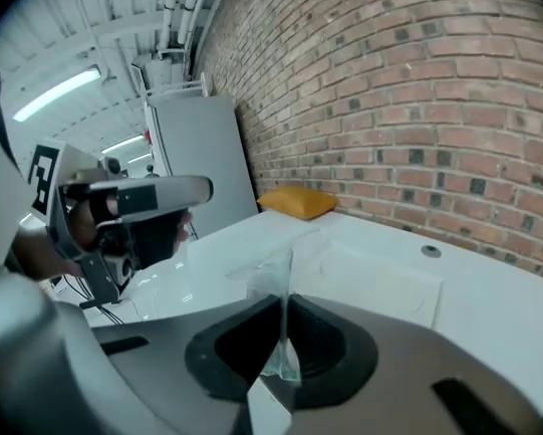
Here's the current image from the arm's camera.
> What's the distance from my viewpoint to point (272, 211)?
32.1 in
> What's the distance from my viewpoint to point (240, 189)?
42.5 in
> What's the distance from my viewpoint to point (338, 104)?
17.0 in
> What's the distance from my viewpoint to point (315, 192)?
23.8 in
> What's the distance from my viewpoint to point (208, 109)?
32.7 in
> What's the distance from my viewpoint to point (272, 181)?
39.2 in
